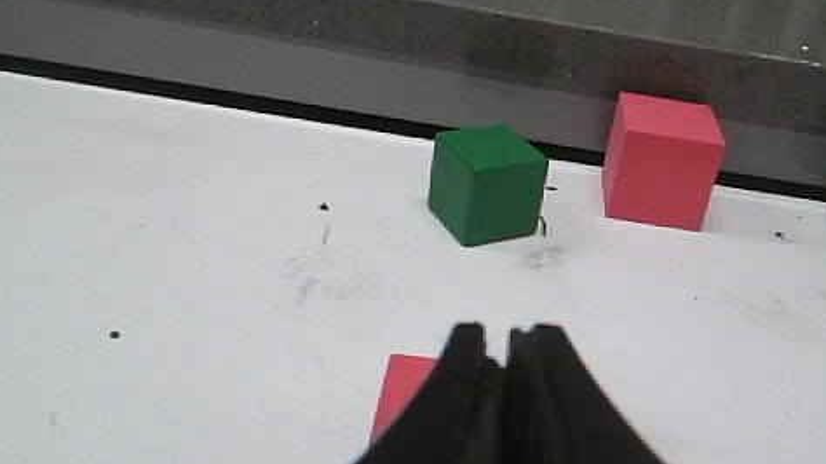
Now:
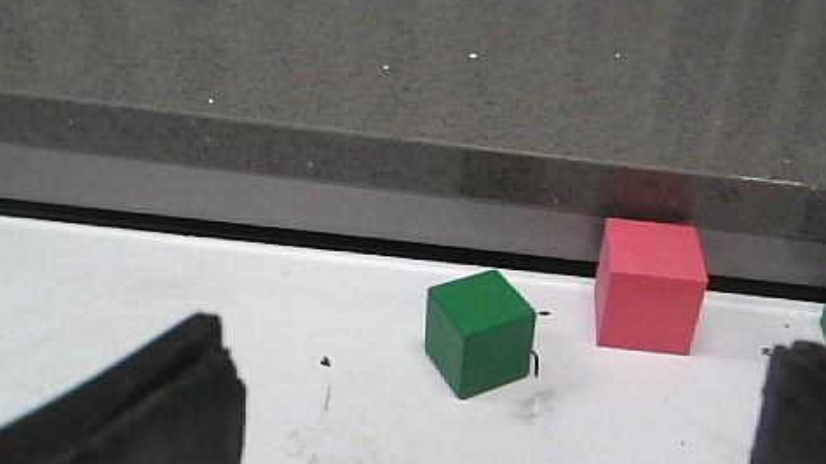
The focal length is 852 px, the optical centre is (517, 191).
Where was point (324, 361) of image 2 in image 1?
[323, 207]
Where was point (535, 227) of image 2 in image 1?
[545, 105]
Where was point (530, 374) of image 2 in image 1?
[538, 233]
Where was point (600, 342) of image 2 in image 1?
[609, 214]
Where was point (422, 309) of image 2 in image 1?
[425, 175]
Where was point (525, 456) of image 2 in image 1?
[533, 296]
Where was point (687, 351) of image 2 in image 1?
[699, 228]
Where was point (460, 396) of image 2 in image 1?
[465, 244]
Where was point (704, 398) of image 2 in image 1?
[718, 266]
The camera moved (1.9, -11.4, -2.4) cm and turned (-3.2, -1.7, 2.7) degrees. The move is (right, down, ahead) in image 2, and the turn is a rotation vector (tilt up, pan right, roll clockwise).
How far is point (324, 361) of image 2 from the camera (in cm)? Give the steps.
Same point in image 1: (323, 207)
Lens distortion: small
With the camera's turn undone = (323, 207) rotated by (3.2, 1.7, -2.7) degrees = (349, 168)
Shift in y = 168 − 361 = -193 px
Pixels from centre = 168 − 191 = -23 px
Depth = (focal length × move down − pixels from centre × move ahead) ÷ shift = (852 × (-11.4) − (-23) × (-2.4)) ÷ (-193) = (-9712.8 − 55.2) ÷ (-193) = -9768 ÷ (-193) = 50.6 cm
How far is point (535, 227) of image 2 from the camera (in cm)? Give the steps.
Same point in image 1: (545, 105)
Lens distortion: small
With the camera's turn undone = (545, 105) rotated by (3.2, 1.7, -2.7) degrees = (565, 55)
Shift in y = 55 − 227 = -172 px
Pixels from centre = 55 − 191 = -136 px
Depth = (focal length × move down − pixels from centre × move ahead) ÷ shift = (852 × (-11.4) − (-136) × (-2.4)) ÷ (-172) = (-9712.8 − 326.4) ÷ (-172) = -10039.2 ÷ (-172) = 58.4 cm
